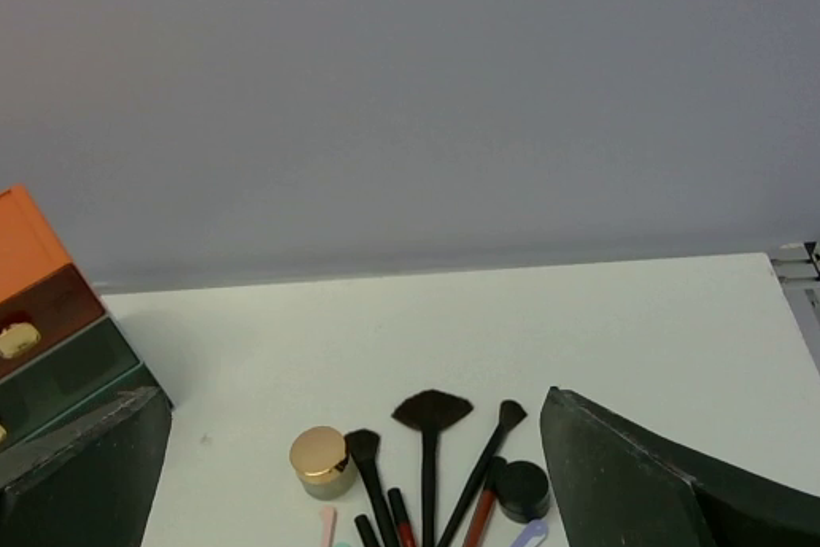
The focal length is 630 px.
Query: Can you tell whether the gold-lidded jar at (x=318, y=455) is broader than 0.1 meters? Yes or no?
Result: no
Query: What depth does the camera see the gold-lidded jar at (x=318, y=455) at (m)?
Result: The depth is 0.595 meters.
